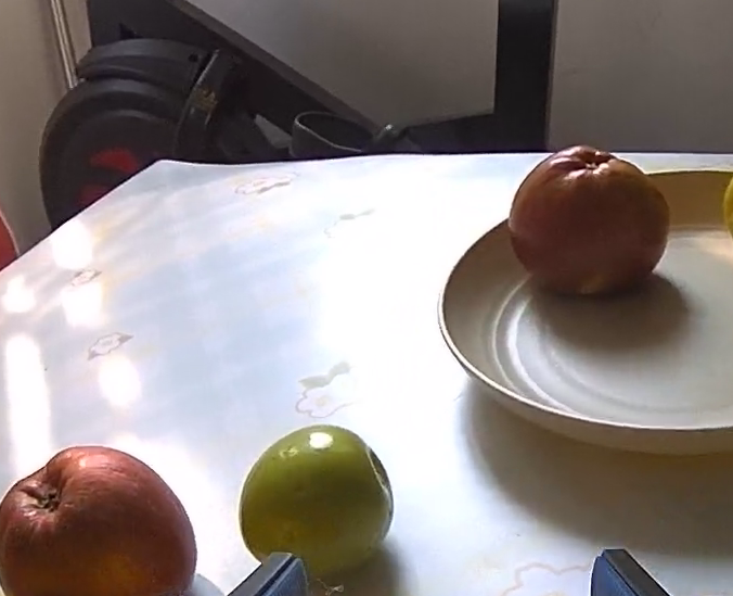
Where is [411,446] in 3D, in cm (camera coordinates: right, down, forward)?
(1.6, 5.4, 29.0)

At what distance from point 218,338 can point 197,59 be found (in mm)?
712

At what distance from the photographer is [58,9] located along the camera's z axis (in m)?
1.323

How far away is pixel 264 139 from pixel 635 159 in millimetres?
661

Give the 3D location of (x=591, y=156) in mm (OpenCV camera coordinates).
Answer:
(93, -60, 327)

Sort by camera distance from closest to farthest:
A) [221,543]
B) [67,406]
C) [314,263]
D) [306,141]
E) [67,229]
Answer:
[221,543]
[67,406]
[314,263]
[67,229]
[306,141]

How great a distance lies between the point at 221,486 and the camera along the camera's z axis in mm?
299

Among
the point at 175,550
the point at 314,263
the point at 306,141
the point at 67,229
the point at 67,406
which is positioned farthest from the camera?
the point at 306,141

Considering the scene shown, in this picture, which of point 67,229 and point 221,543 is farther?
point 67,229

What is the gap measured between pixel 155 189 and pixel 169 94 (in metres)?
0.440

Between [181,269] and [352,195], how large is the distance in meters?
0.119

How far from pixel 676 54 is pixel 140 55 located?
72.1cm

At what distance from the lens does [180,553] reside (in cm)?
23.6

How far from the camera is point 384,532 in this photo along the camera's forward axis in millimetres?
238

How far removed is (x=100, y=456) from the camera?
0.238 m

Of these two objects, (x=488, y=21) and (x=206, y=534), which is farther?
(x=488, y=21)

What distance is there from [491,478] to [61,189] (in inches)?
44.07

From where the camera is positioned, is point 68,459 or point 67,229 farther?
point 67,229

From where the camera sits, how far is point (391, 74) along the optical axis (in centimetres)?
122.0

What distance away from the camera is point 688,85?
1035 millimetres

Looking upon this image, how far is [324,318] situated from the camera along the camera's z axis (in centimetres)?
39.0

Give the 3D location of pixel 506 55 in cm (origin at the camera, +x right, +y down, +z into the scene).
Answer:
(14.6, -26.2, 84.0)

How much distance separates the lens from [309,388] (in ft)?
1.115
